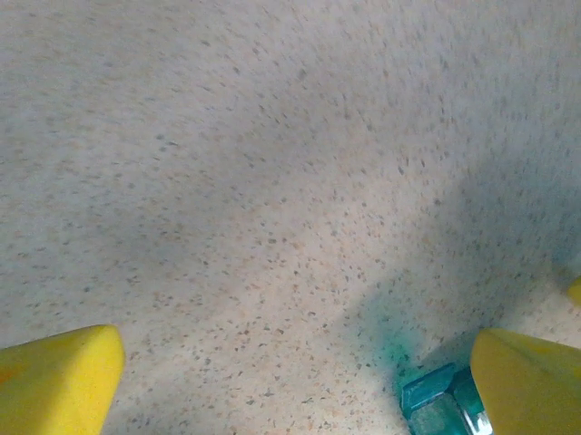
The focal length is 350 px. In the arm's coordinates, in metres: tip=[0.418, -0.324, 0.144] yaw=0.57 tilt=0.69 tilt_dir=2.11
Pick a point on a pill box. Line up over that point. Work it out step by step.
Pill box: pixel (440, 406)
Where the gripper would land: (291, 316)
Offset right in the image: about 0.084 m
Offset up in the image: about -0.048 m
Image right, in the arm's axes = (cos(yaw), sin(yaw)) = (cos(0.57), sin(0.57)) = (0.842, 0.540)
Image up, in the arm's axes = (-sin(yaw), cos(yaw)) = (-0.540, 0.842)
Move = offset right * image right + offset up * image up = 0.084 * (0.842, 0.540) + (-0.048) * (-0.540, 0.842) = (0.097, 0.005) m
New position = tip + move = (0.418, -0.324) + (0.097, 0.005) = (0.515, -0.319) m
Distance to move = sqrt(0.097^2 + 0.005^2) = 0.097 m
Lined up already (within 0.02 m)? 0.097 >= 0.02, so no
